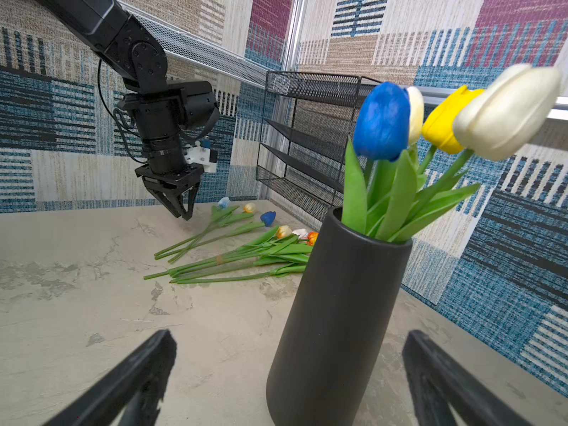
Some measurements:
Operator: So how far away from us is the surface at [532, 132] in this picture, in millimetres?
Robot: 116
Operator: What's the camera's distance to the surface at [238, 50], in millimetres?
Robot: 696
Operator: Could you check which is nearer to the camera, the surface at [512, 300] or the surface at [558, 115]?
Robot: surface at [558, 115]
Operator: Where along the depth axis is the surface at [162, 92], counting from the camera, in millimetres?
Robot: 349
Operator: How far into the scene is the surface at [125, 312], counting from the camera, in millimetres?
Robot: 332
